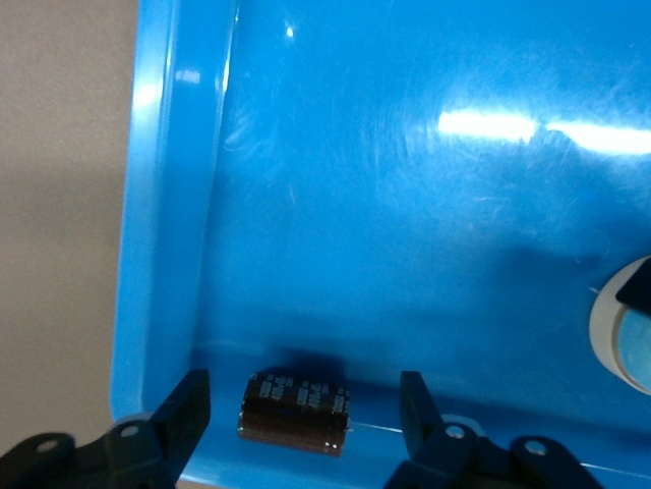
the capacitor near (295, 415) depth from viewpoint:
166 millimetres
range to the spot at (393, 45):
158 millimetres
camera-to-spot at (549, 63) distance:
157 millimetres
the spot at (551, 275) z distance from camera:
174 millimetres
